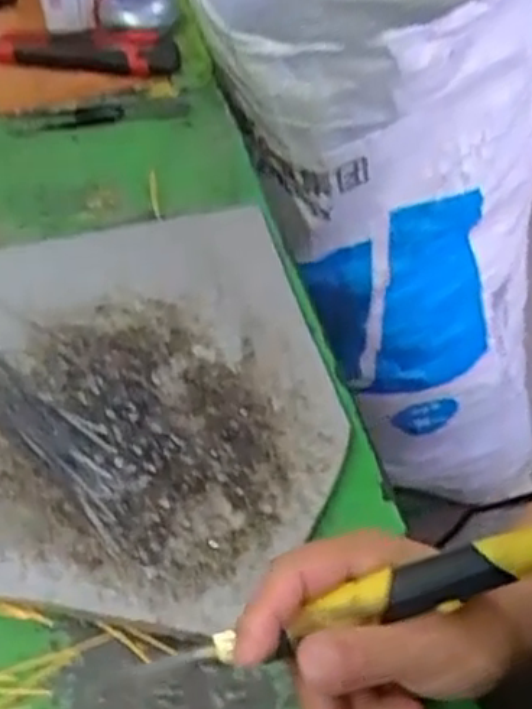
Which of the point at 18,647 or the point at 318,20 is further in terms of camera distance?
the point at 318,20

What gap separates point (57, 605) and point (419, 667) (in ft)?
0.570

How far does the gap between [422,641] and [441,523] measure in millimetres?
935

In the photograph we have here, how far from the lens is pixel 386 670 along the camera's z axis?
1.046ft

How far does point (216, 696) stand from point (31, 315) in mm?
248

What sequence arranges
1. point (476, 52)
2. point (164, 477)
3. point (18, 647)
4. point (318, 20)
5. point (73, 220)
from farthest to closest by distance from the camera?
point (318, 20) → point (476, 52) → point (73, 220) → point (164, 477) → point (18, 647)

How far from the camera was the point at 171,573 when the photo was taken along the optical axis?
0.415 meters

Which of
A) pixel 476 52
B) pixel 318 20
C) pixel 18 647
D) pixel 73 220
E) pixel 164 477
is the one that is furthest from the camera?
pixel 318 20

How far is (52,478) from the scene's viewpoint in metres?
0.456

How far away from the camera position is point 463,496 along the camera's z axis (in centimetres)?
124.1

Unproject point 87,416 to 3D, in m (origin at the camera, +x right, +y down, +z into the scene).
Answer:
(-0.091, 0.032, 0.478)

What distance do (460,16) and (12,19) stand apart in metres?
0.337

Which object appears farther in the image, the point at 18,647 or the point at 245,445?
the point at 245,445

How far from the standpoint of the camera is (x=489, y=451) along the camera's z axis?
1.191m

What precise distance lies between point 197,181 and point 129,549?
31.4 centimetres

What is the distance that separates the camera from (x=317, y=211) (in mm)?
738

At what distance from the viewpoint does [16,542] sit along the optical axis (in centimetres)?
43.5

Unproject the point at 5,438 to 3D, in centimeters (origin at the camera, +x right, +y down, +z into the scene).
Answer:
(-13.1, 4.3, 47.5)

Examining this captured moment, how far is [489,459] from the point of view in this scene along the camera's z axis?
47.58 inches

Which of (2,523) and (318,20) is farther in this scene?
(318,20)

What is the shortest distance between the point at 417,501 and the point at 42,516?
866 mm

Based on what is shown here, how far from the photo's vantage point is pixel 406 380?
0.986 meters

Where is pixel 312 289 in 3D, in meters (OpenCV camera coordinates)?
(0.041, -0.056, 0.819)
